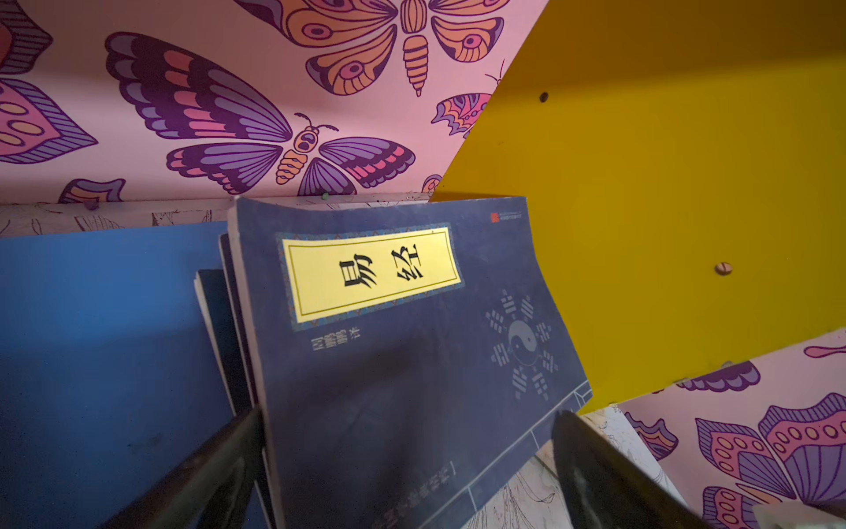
Compute the offset of the fanned navy book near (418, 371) from the fingertips (where they meet when closed) in the camera frame, x forward, y left, z up, in cm.
3.6, -0.6, 0.4
Give the vector from the gripper fingertips to the yellow label in cm, in the camera frame with x forward, y left, z up.
3.3, 2.6, 4.4
